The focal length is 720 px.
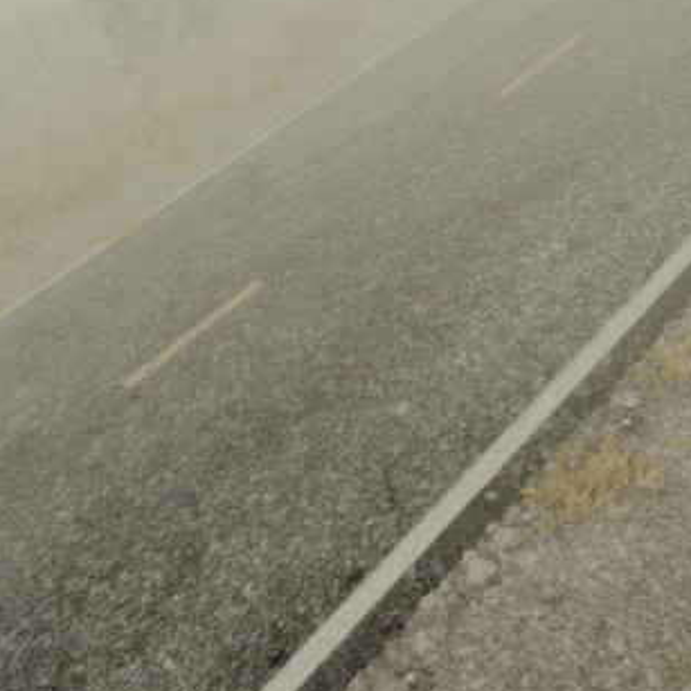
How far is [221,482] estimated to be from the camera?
541 centimetres

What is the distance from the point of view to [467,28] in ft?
40.8

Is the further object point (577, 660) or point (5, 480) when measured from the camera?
point (5, 480)

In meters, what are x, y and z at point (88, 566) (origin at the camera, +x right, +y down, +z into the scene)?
(-1.87, 1.62, 5.12)

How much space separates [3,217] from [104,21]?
6.98 m

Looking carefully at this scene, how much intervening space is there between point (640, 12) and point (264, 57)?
24.3 ft

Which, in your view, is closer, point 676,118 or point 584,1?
point 676,118

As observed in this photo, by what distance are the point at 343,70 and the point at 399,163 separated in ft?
17.1

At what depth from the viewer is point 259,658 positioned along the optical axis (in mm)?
4089

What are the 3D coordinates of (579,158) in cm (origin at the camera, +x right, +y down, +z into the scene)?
(238, -180, 769)

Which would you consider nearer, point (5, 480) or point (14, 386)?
point (5, 480)

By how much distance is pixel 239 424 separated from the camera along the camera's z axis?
591cm

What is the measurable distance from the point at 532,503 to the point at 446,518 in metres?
0.57

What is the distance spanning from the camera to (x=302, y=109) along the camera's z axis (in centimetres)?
1263

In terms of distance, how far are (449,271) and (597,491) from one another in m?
2.84

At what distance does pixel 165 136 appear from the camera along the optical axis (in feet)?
43.3

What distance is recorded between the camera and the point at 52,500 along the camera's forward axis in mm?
5869

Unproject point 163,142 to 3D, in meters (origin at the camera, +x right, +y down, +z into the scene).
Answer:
(-2.94, -3.14, 12.80)

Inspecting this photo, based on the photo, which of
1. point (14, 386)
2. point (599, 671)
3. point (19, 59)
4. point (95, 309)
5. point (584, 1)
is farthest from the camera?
point (19, 59)

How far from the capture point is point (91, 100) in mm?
17425

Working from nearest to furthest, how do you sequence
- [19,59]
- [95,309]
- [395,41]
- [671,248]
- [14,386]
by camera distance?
[671,248]
[14,386]
[95,309]
[395,41]
[19,59]

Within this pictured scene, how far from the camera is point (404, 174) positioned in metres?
8.68

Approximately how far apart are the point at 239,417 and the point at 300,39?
1028 cm
